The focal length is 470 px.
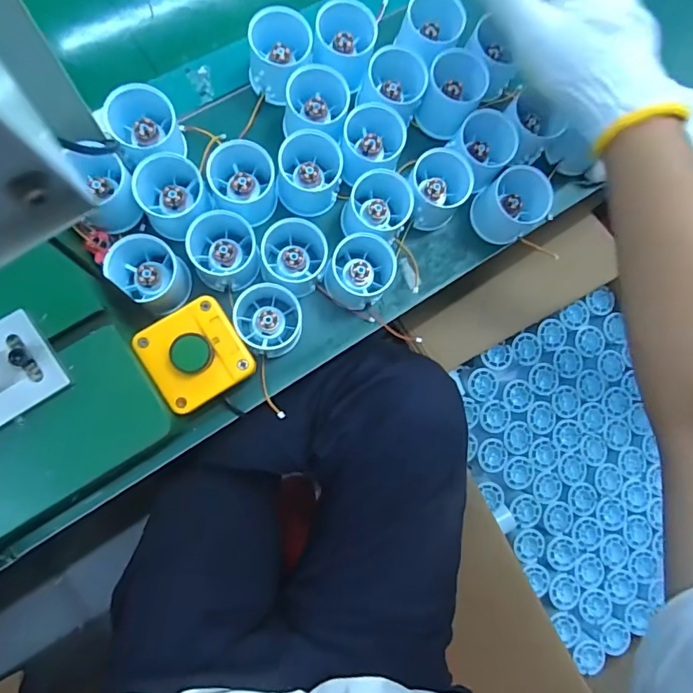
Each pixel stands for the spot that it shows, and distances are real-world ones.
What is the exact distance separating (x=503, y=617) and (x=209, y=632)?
15.18 inches

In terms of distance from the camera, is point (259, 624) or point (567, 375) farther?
point (567, 375)

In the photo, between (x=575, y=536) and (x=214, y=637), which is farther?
(x=575, y=536)

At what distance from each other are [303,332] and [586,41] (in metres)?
0.287

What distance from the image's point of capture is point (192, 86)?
42.1 cm

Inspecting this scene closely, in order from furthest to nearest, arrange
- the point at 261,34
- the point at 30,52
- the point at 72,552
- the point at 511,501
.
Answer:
the point at 72,552 → the point at 511,501 → the point at 261,34 → the point at 30,52

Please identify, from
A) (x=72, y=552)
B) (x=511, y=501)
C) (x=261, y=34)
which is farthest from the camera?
(x=72, y=552)

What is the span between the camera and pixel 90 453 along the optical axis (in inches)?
12.61

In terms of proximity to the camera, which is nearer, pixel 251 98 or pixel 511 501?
pixel 251 98

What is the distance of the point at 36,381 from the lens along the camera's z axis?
1.021 feet

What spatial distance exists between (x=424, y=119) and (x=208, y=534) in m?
0.493

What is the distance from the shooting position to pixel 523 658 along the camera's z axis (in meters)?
0.610

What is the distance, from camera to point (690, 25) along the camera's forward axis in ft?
1.831

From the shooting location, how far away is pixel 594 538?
81.4cm

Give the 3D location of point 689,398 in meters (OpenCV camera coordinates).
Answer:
(0.221, 0.033, 0.304)

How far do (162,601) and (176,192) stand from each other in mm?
429

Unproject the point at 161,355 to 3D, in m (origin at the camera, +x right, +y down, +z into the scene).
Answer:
(-0.133, 0.006, 0.339)

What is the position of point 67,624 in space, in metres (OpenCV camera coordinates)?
(-0.618, 0.617, 1.048)

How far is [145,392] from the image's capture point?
1.072 feet

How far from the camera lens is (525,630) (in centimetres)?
63.2

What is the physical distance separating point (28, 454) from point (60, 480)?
27 mm

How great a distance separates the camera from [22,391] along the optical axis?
1.017 ft

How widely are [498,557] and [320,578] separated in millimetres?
309
